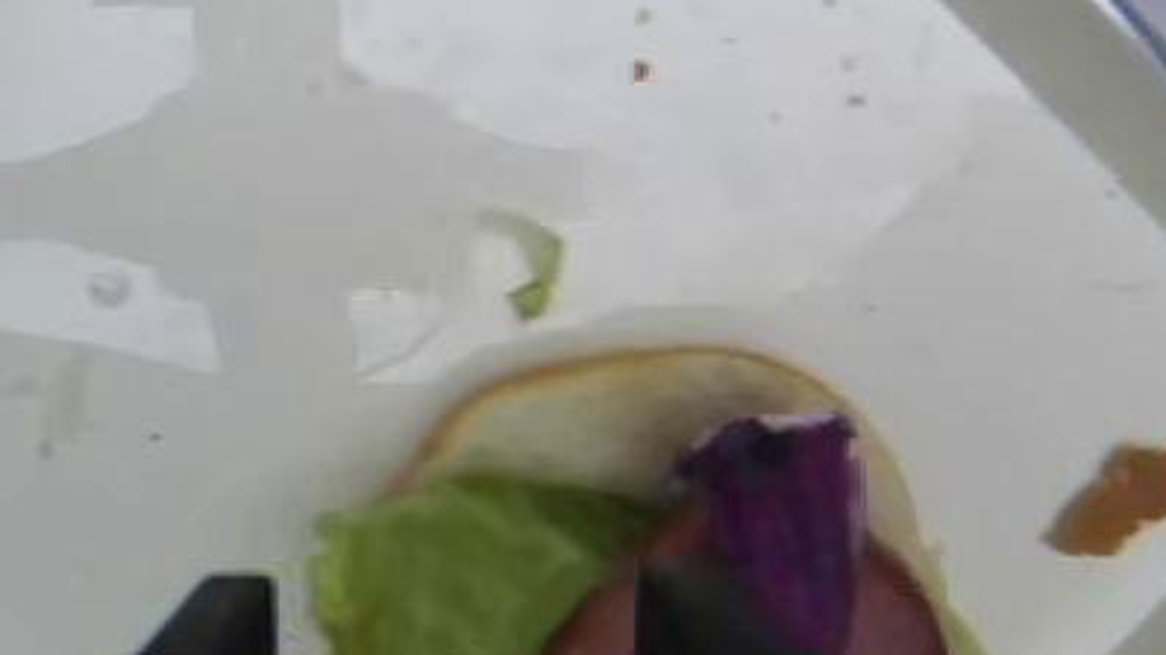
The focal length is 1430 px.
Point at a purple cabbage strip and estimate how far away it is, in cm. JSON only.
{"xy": [782, 480], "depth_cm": 19.6}
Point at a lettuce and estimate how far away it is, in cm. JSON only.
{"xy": [442, 583], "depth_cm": 19.9}
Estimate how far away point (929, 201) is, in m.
0.229
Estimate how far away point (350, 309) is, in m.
0.222
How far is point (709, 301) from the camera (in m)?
0.229
